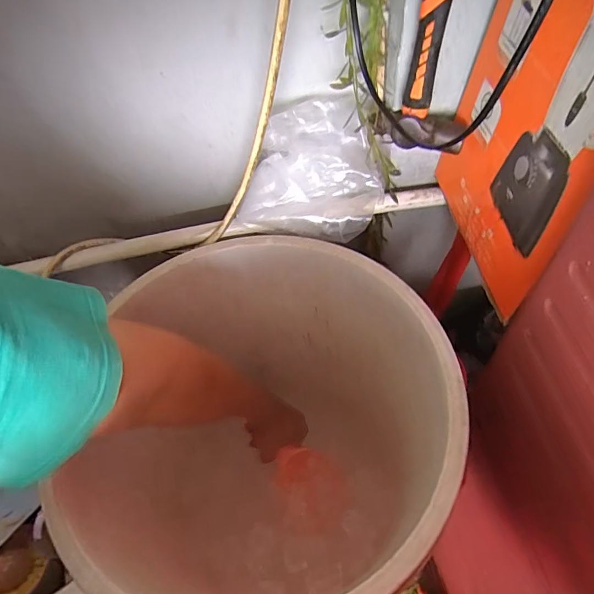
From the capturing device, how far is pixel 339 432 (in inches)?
30.91

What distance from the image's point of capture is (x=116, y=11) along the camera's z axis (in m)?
0.531

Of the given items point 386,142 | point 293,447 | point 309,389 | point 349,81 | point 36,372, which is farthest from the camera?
point 309,389

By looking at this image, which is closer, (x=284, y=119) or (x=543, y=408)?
(x=543, y=408)

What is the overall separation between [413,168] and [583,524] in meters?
0.397

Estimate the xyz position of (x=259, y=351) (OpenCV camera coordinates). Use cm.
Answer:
(-5.8, 8.6, 68.6)

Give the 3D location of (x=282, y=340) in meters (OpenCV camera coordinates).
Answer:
(-0.022, 0.066, 0.660)

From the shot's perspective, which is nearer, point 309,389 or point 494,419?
point 494,419

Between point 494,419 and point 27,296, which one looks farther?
point 494,419

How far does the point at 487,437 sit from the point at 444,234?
284mm

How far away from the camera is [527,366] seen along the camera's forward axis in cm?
38.4

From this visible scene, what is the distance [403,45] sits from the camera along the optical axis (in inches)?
16.29

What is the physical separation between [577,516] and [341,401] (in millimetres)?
420

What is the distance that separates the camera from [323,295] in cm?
54.7

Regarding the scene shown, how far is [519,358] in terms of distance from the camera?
1.287ft

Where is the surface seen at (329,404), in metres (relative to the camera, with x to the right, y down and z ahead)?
(0.058, 0.190, 0.774)

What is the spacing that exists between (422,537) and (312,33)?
460mm

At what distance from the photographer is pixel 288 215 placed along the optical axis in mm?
504

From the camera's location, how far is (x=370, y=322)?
540 mm

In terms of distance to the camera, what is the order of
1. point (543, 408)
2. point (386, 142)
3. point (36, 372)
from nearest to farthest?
1. point (36, 372)
2. point (543, 408)
3. point (386, 142)

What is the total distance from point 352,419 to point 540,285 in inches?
19.36

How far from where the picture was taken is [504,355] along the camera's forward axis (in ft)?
1.358

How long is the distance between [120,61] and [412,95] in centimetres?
49.1
